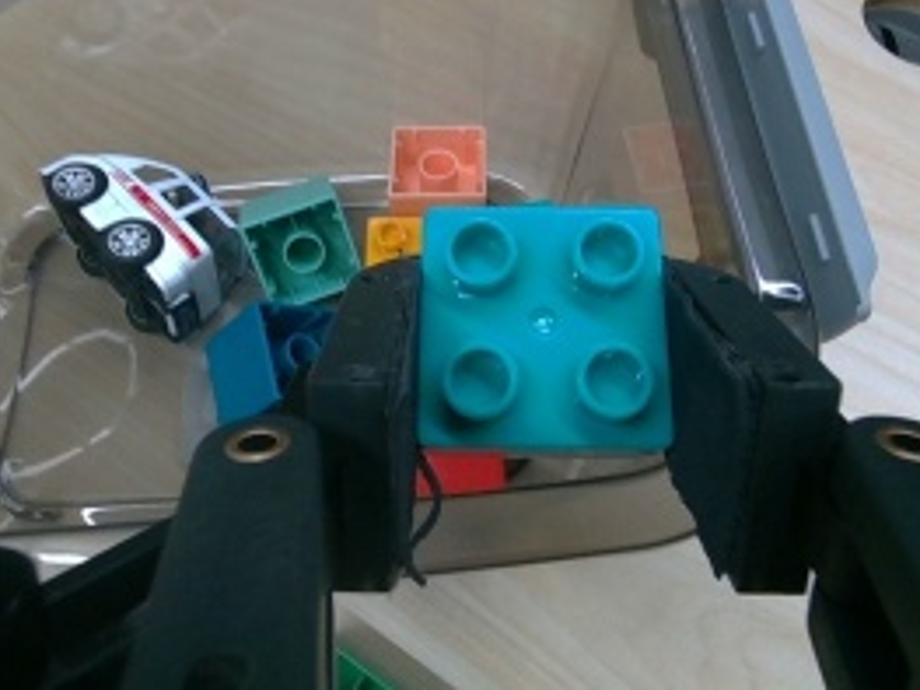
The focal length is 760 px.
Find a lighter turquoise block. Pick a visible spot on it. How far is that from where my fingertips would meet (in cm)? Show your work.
Where the fingertips would meet: at (533, 328), depth ≈ 11.2 cm
Lighter turquoise block: at (543, 380), depth ≈ 9.4 cm
Forward = object depth - fingertip depth = 9.4 - 11.2 = -1.8 cm
Right of the fingertips ≈ 0.0 cm
Down from the fingertips ≈ 0.5 cm
Total distance = sqrt(forward^2 + right^2 + down^2) = sqrt((-1.8)^2 + 0.0^2 + 0.5^2) = 1.9 cm
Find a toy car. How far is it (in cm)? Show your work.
Position in the image: (152, 232)
Edge pixels: (95, 154), (208, 318)
Apparent span = sqrt((208 - 95)^2 + (318 - 154)^2) = 199 px
Actual span ≈ 6.1 cm
Distance = focal length * actual span / apparent span = 760 * 6.1 / 199 = 23.3 cm
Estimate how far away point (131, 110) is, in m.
0.296
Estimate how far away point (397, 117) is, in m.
0.293
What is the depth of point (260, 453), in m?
0.069
